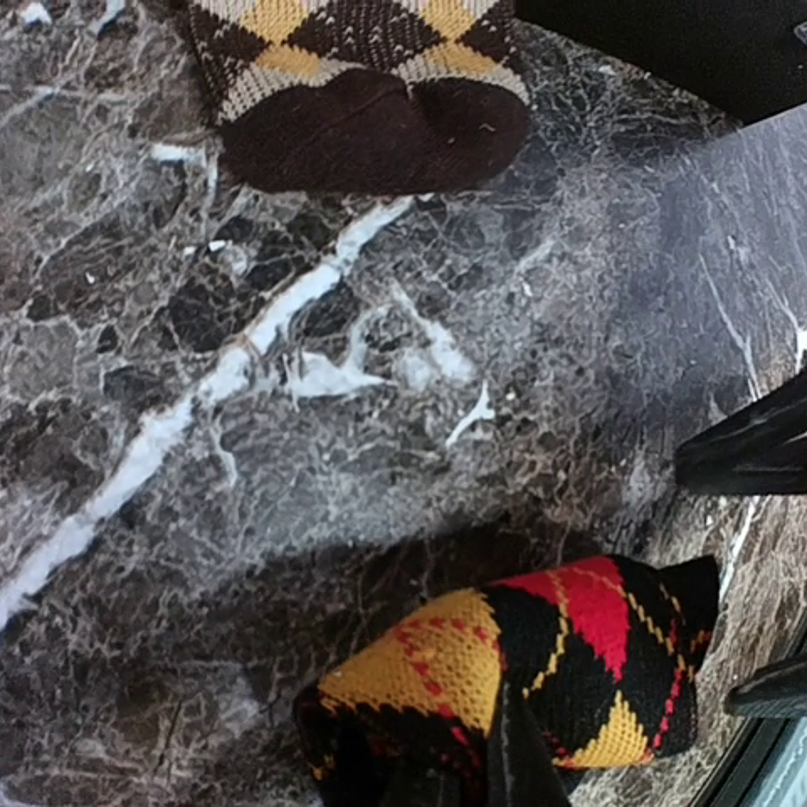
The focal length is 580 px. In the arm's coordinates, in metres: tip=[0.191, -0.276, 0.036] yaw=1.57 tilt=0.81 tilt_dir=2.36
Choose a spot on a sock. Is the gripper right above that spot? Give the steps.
Sock: pixel (352, 96)
Where the gripper would land: (397, 672)
Gap right in the image ≈ -0.019 m
Gap up in the image ≈ 0.117 m
Image right, in the arm's axes = (cos(yaw), sin(yaw)) = (cos(1.57), sin(1.57)) = (0.001, 1.000)
Image up, in the arm's axes = (-sin(yaw), cos(yaw)) = (-1.000, 0.001)
Move = gap right × image right + gap up × image up = -0.019 × (0.001, 1.000) + 0.117 × (-1.000, 0.001) = (-0.117, -0.019) m
Target = tip + move = (0.191, -0.276) + (-0.117, -0.019) = (0.074, -0.295) m
Distance to move = √((-0.117)² + (-0.019)²) = 0.119 m
Lined up (within 0.02 m)? 0.119 ≥ 0.02, so no
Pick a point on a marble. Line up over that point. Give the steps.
Marble: pixel (244, 421)
Where the gripper would land: (397, 672)
Gap right in the image ≈ -0.031 m
Gap up in the image ≈ 0.053 m
Image right, in the arm's axes = (cos(yaw), sin(yaw)) = (cos(1.57), sin(1.57)) = (0.001, 1.000)
Image up, in the arm's axes = (-sin(yaw), cos(yaw)) = (-1.000, 0.001)
Move = gap right × image right + gap up × image up = -0.031 × (0.001, 1.000) + 0.053 × (-1.000, 0.001) = (-0.053, -0.031) m
Target = tip + move = (0.191, -0.276) + (-0.053, -0.031) = (0.138, -0.307) m
Distance to move = √((-0.053)² + (-0.031)²) = 0.061 m
Lined up before moving (within 0.02 m)? 0.061 ≥ 0.02, so no
